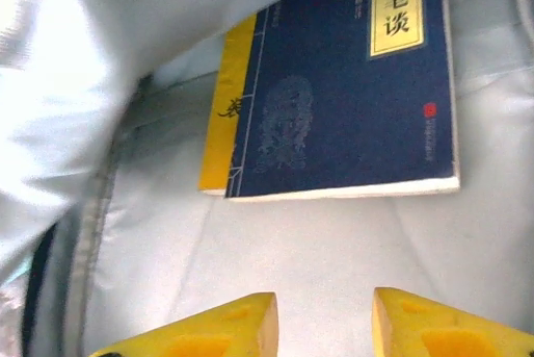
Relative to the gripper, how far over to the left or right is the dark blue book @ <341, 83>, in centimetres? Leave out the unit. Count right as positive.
+1.0
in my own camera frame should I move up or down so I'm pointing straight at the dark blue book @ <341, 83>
up
